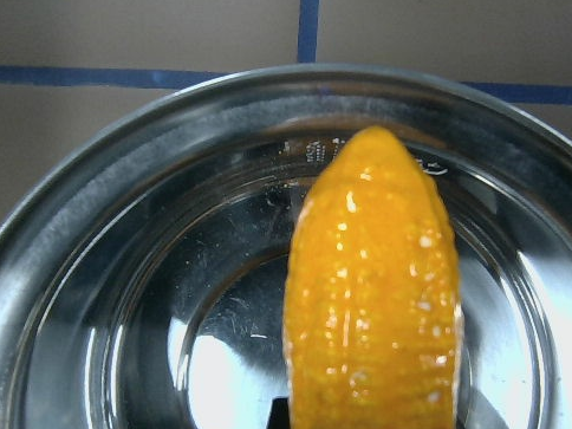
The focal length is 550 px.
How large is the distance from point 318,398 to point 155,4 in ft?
0.808

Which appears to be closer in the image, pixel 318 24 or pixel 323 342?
pixel 323 342

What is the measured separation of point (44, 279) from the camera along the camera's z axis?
0.573ft

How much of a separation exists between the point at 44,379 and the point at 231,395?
0.081 meters

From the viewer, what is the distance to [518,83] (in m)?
0.285

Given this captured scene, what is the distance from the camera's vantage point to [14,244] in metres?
0.165

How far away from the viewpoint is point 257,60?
29.1 cm

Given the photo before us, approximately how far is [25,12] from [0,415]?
213 mm

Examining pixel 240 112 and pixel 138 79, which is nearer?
pixel 240 112

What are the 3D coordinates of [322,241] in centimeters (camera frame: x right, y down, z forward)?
(0.8, 0.6, 11.6)

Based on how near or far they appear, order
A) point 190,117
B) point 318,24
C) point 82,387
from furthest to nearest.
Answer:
point 318,24
point 82,387
point 190,117

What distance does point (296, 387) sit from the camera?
0.388ft

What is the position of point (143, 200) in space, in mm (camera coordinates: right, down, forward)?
(-47, -5, 184)

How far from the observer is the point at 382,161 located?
0.388 feet

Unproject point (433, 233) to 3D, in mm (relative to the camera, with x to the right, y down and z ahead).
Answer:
(31, 4, 114)

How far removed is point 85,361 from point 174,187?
76mm

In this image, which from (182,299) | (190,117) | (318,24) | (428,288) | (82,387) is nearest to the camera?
(428,288)

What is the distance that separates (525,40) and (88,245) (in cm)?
24.0

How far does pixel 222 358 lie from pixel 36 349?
0.271 feet

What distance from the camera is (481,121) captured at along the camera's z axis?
0.164 m

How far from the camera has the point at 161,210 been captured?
0.646ft

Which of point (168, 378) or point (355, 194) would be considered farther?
point (168, 378)

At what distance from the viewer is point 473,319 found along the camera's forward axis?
232mm
